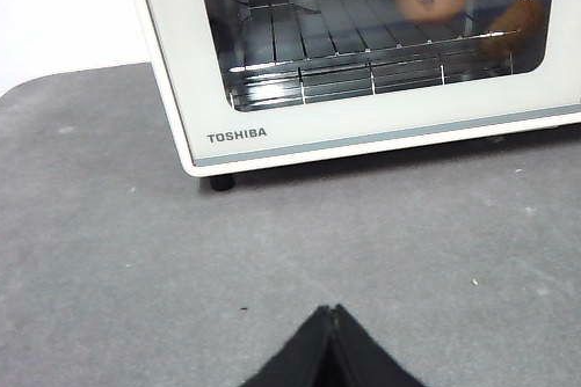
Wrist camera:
Give the end-effector-frame move to the oven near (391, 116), all three parts.
a: left by 44 millimetres / up by 5 millimetres / forward by 280 millimetres
b: right by 44 millimetres / up by 5 millimetres / forward by 280 millimetres
b
